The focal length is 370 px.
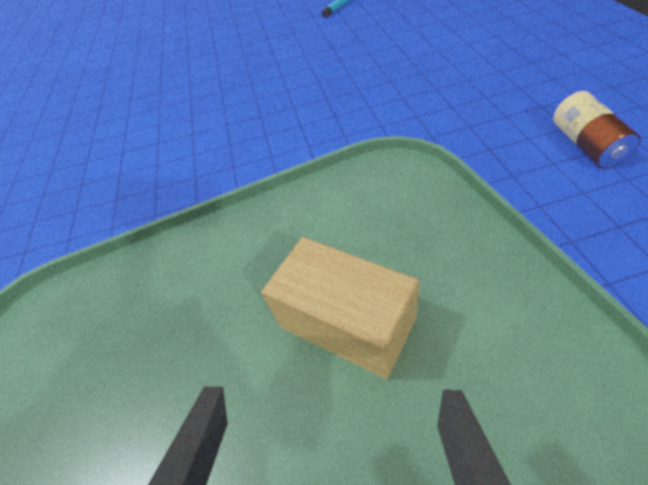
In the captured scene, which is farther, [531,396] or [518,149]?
[518,149]

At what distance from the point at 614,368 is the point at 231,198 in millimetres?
233

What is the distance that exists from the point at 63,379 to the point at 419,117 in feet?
0.947

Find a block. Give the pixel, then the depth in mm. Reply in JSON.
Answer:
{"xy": [344, 304], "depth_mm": 155}

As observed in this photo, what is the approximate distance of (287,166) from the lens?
0.928 feet

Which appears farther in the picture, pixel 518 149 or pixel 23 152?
pixel 23 152

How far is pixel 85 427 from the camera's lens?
0.179m

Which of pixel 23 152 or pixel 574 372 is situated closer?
pixel 574 372

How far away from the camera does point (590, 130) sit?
228mm

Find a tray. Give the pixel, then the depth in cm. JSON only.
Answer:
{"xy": [310, 414], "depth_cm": 16.5}

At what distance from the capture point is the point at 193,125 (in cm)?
33.8

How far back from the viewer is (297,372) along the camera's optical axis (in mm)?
178

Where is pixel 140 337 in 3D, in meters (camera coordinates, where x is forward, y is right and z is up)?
(0.205, -0.099, -0.052)

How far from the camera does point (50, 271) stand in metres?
0.243

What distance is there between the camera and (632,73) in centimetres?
29.1

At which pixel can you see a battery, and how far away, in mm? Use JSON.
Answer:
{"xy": [595, 130], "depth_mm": 225}

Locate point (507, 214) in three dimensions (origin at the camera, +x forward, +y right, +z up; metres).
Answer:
(0.214, 0.108, 0.016)

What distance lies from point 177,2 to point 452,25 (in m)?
0.391

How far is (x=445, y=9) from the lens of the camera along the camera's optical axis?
413 millimetres

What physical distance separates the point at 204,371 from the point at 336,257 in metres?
0.088
